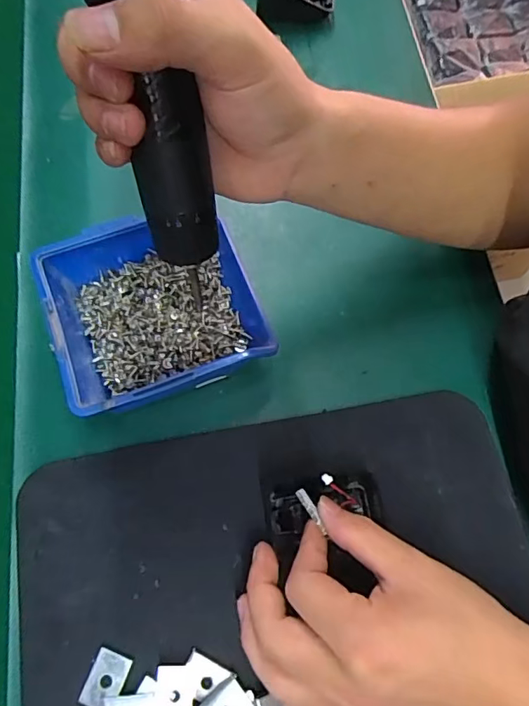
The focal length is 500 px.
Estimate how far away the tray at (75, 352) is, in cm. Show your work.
Opposite edges: (51, 344), (246, 277)
Physical size ≈ 13.2 cm
Size in pixels = √((246 − 51)² + (344 − 277)²) = 206 px
Distance = focal length × physical size / size in pixels = 500 × 13.2 / 206 = 32.0 cm
